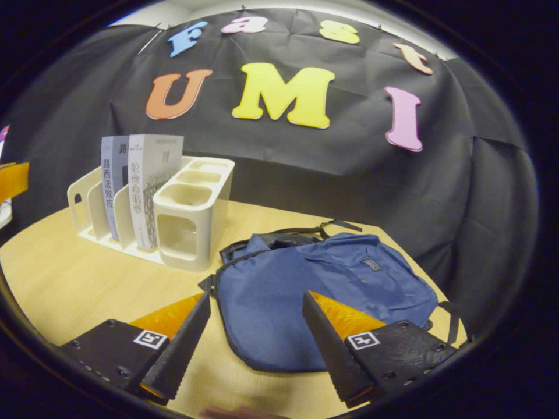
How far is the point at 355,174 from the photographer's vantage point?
64.6cm

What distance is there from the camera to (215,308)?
0.227 m

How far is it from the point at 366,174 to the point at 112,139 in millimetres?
746

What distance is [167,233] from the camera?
0.296 m

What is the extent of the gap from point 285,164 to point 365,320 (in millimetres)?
628

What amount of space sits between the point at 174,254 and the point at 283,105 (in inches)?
25.32

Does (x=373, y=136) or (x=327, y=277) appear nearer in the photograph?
(x=327, y=277)

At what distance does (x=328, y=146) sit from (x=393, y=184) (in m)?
0.300

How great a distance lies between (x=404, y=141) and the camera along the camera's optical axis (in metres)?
0.558

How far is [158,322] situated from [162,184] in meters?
0.330

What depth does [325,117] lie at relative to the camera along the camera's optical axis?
60.0cm

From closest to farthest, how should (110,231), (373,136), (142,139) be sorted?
(142,139) → (110,231) → (373,136)

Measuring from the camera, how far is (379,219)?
71.3 cm

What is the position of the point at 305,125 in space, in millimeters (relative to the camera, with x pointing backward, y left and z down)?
(-617, -102, -339)

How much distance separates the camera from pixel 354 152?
0.620 m

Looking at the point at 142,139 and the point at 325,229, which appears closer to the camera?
the point at 142,139

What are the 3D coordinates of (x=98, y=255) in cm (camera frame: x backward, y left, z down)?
(-25.2, 37.7, 9.9)

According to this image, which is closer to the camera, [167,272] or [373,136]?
[167,272]

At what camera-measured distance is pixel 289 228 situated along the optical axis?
50.2 cm

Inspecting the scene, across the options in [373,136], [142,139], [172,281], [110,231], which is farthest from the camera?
[373,136]

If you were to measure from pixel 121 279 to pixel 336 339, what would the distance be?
0.349 m

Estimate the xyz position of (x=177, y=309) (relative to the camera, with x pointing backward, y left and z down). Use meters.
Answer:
(-0.095, 0.065, 0.073)

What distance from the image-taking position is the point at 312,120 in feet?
1.999
